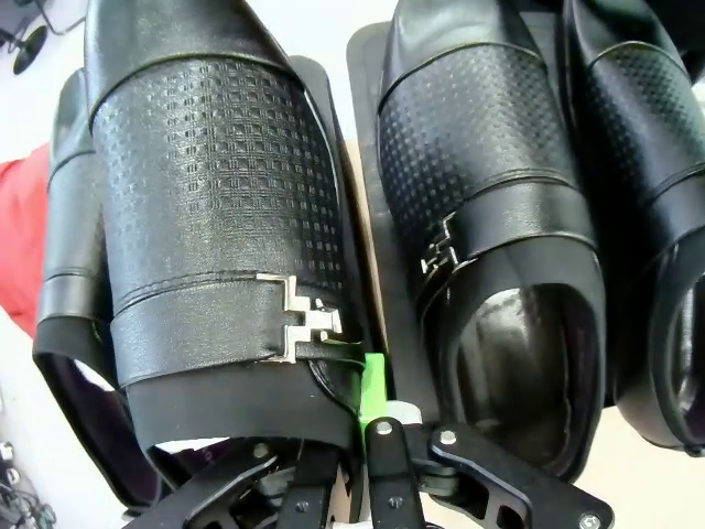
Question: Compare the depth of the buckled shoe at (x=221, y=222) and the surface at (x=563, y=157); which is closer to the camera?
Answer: buckled shoe at (x=221, y=222)

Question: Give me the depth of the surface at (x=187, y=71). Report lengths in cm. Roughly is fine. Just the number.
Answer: 10

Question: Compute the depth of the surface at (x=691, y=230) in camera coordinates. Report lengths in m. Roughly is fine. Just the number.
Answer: 0.12

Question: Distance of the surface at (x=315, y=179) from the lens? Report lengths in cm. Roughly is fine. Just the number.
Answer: 12

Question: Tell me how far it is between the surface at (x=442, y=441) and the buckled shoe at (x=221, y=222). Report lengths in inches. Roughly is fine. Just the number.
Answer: 3

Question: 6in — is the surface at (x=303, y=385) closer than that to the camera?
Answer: yep

